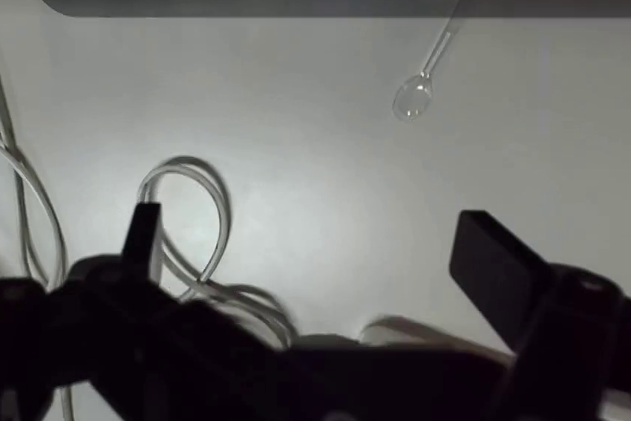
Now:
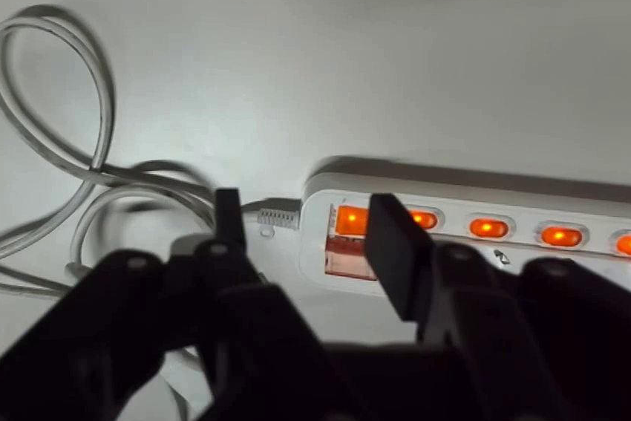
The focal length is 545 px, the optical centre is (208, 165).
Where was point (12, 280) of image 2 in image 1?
hidden
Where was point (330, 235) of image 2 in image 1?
hidden
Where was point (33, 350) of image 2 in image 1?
on the gripper
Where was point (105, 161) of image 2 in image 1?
[209, 277]
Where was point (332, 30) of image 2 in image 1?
[405, 224]
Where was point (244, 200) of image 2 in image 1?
[312, 331]
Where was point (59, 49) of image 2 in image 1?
[197, 189]
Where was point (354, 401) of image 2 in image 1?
on the gripper
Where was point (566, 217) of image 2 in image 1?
hidden
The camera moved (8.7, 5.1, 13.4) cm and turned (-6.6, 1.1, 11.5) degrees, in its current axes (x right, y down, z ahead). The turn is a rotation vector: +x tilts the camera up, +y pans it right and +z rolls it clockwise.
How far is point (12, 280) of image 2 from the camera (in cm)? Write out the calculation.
In image 1: hidden, so can't triangulate
Depth: about 47.9 cm
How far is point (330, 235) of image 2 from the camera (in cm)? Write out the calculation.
In image 1: hidden, so can't triangulate
Depth: about 36.8 cm
